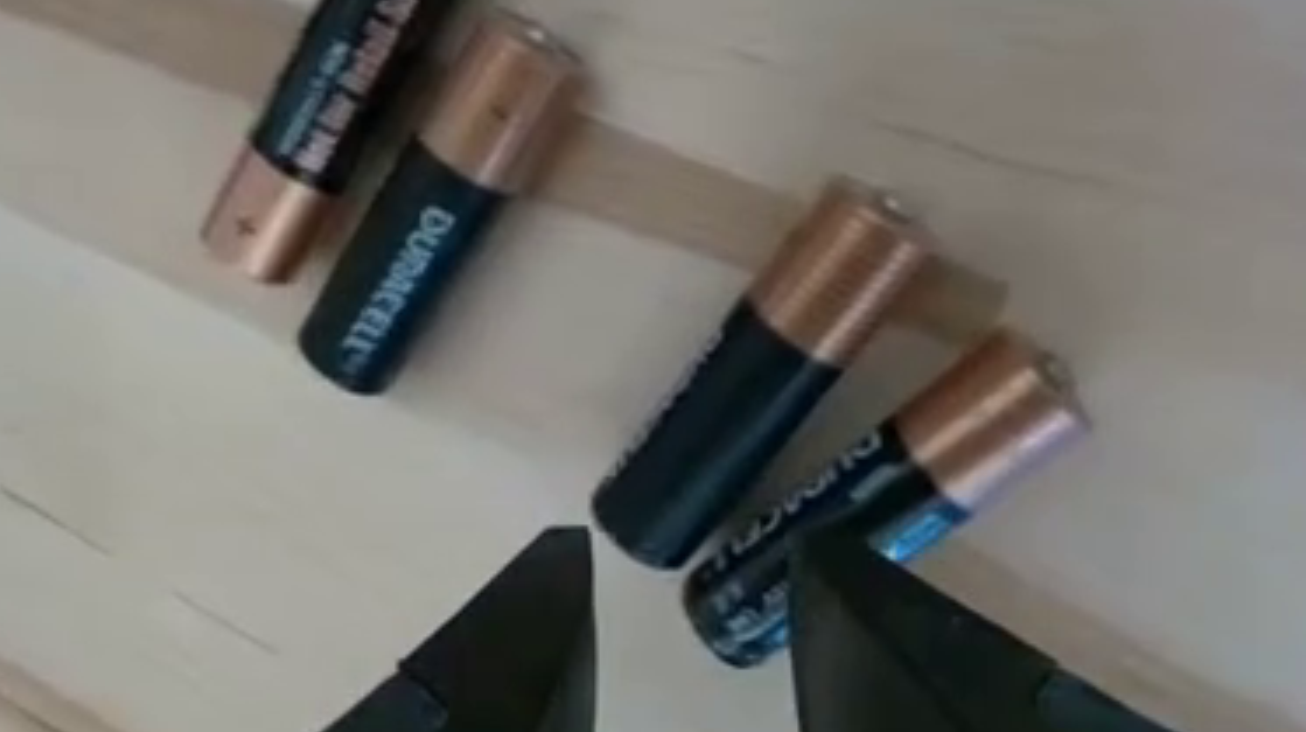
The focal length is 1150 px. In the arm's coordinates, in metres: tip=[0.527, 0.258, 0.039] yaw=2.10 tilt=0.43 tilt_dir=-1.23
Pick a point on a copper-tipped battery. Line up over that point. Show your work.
Copper-tipped battery: pixel (807, 320)
Going straight down, the gripper lands at: (742, 514)
Error right in the image: about 0.005 m
Error up in the image: about 0.023 m
Image right, in the arm's axes = (cos(yaw), sin(yaw)) = (cos(2.10), sin(2.10)) = (-0.505, 0.863)
Image up, in the arm's axes = (-sin(yaw), cos(yaw)) = (-0.863, -0.505)
Move = error right * image right + error up * image up = 0.005 * (-0.505, 0.863) + 0.023 * (-0.863, -0.505) = (-0.022, -0.007) m
Goal = tip + move = (0.527, 0.258) + (-0.022, -0.007) = (0.505, 0.251) m
Distance to move = sqrt((-0.022)^2 + (-0.007)^2) = 0.023 m
Lined up already (within 0.02 m)? 0.023 >= 0.02, so no
